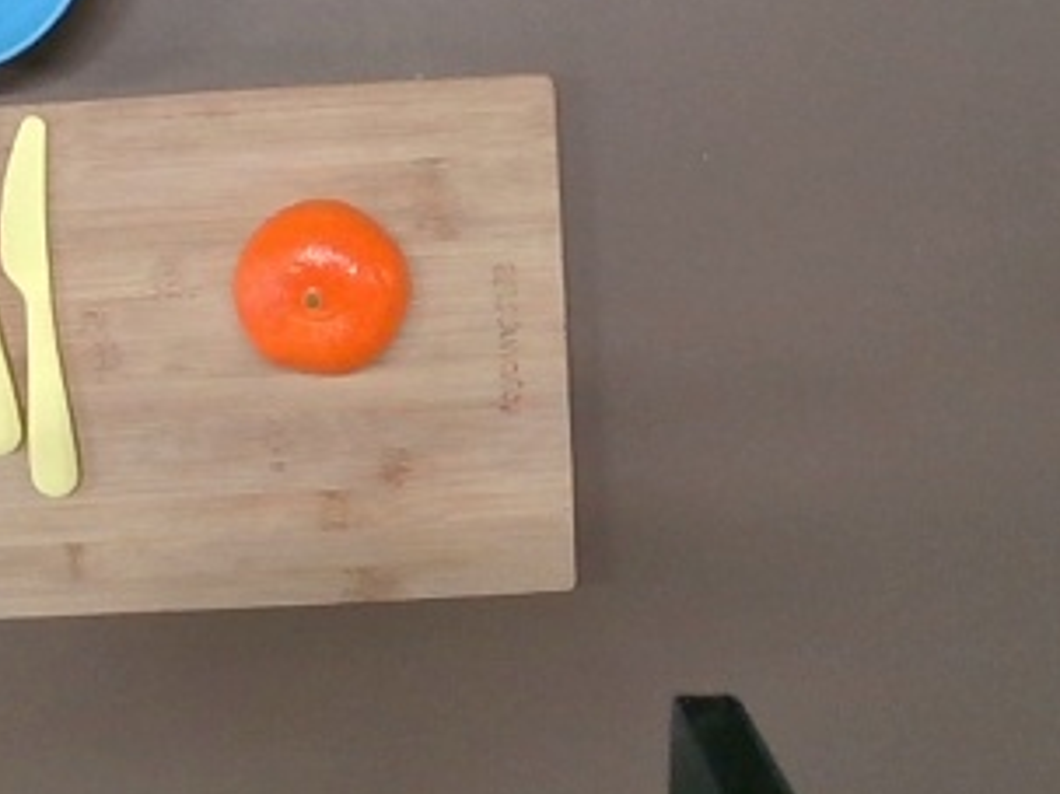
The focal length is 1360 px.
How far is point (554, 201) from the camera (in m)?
0.607
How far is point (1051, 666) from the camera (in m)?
0.636
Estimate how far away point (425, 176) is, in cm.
60.5
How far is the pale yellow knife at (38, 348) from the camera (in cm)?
62.1
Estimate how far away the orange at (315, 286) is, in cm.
56.7
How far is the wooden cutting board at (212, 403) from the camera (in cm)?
62.8
